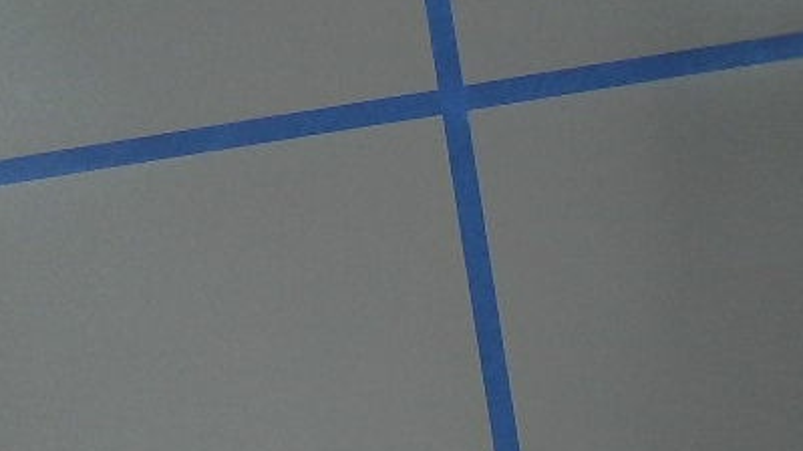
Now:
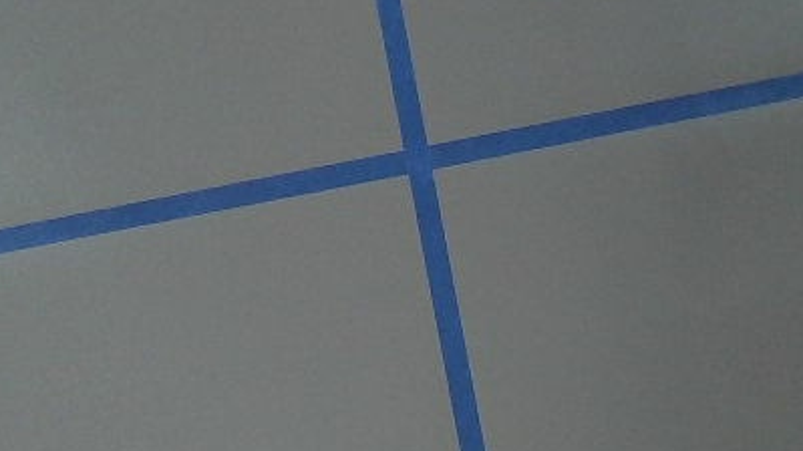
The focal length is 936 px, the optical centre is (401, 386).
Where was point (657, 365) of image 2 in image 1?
[693, 322]
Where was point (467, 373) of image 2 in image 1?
[496, 324]
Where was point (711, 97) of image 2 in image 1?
[760, 45]
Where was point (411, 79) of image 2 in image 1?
[448, 15]
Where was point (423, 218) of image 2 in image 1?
[456, 161]
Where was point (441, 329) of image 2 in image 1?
[471, 277]
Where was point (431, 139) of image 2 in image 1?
[467, 79]
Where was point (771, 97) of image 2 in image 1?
out of view
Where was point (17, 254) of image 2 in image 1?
[31, 185]
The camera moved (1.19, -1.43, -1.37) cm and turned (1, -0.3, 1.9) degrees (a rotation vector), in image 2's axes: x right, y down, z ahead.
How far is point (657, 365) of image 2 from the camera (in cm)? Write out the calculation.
In image 1: (693, 322)
Lens distortion: small
With the camera's turn undone = (693, 322) rotated by (-1, 0.3, -1.9) degrees = (696, 329)
Parallax in x = 696 − 657 = 39 px
Pixels from centre = 696 − 401 = 295 px
Depth = (focal length × move right − pixels from centre × move ahead) ÷ parallax = (936 × 1.19 − 295 × (-1.37)) ÷ 39 = (1113.84 − (-404.15)) ÷ 39 = 1517.99 ÷ 39 = 38.9 cm
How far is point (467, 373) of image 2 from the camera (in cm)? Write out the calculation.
In image 1: (496, 324)
Lens distortion: small
With the camera's turn undone = (496, 324) rotated by (-1, 0.3, -1.9) degrees = (499, 337)
Parallax in y = 337 − 373 = -36 px
Pixels from centre = 337 − 386 = -49 px
Depth = (focal length × move down − pixels from centre × move ahead) ÷ parallax = (936 × (-1.43) − (-49) × (-1.37)) ÷ (-36) = (-1338.48 − 67.13) ÷ (-36) = -1405.61 ÷ (-36) = 39.0 cm
